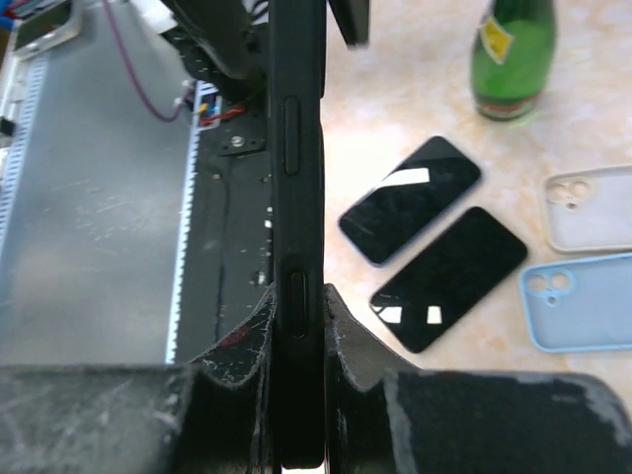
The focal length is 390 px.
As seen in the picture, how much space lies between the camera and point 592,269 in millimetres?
332

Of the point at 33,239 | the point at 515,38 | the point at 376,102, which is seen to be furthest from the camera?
the point at 33,239

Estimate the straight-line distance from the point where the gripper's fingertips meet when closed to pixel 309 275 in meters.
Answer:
0.056

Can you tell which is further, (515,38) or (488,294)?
(488,294)

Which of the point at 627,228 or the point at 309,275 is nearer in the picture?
the point at 309,275

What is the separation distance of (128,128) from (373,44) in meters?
0.376

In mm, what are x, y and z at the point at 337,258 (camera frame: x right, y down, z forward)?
(23, 19, 418)

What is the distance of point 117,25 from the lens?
66.2 centimetres

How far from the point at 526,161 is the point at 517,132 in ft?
0.109

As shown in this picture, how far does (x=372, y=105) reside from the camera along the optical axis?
0.455 meters

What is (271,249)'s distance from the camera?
44.6cm

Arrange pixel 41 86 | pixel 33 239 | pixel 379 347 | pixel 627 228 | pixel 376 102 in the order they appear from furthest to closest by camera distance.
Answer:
pixel 41 86, pixel 33 239, pixel 376 102, pixel 627 228, pixel 379 347

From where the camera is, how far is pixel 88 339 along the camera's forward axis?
49.5 cm

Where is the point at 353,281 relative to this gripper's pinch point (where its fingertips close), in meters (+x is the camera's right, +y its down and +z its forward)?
(0.042, 0.023, 0.256)

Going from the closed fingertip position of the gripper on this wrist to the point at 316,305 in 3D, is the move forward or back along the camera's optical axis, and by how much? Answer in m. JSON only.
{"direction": "back", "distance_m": 0.053}

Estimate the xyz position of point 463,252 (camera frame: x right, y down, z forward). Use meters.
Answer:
(0.141, 0.011, 0.369)

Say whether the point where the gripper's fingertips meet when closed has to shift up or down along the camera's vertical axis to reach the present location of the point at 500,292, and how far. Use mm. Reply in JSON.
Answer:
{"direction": "down", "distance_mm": 28}

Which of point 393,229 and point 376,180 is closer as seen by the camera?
point 393,229

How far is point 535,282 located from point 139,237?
1.527 ft

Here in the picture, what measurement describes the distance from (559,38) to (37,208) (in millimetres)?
737

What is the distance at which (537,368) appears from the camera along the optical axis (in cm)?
32.9

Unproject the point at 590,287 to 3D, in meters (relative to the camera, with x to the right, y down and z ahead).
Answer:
(0.235, 0.041, 0.328)

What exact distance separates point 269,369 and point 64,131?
0.710 m

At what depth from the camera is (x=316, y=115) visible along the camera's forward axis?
0.285 feet

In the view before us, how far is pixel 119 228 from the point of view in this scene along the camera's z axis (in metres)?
0.529

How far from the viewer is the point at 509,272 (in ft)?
1.155

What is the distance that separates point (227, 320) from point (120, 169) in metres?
0.294
